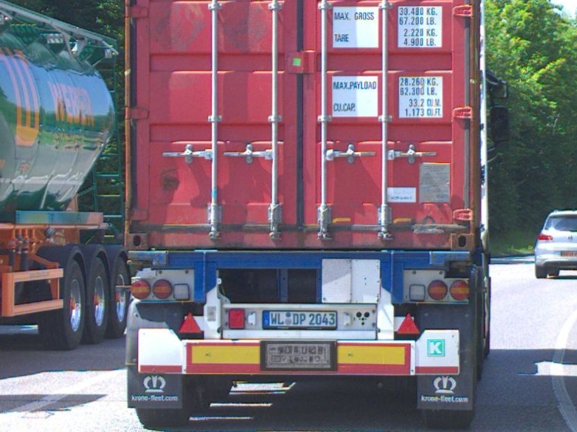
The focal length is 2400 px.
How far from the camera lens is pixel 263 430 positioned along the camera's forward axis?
16.5 m

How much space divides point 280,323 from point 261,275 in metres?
1.11

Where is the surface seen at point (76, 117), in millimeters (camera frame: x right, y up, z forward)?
(-2319, 1073, 26379)

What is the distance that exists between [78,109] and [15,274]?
9.91 feet

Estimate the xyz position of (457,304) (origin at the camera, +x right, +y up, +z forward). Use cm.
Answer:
(112, -59, 1597)

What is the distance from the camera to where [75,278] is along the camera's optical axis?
2771cm

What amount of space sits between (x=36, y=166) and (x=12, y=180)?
1.66ft

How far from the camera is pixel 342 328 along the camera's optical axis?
16.1 m

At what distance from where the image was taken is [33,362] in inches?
964

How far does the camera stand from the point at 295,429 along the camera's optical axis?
16545 millimetres

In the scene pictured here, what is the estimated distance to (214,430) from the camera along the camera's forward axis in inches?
652

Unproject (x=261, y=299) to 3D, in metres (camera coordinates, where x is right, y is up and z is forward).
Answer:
(-0.19, -0.59, 16.93)

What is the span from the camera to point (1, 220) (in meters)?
24.6

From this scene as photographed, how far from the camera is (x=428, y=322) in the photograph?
52.1 ft

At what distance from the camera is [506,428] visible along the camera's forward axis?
55.0 ft
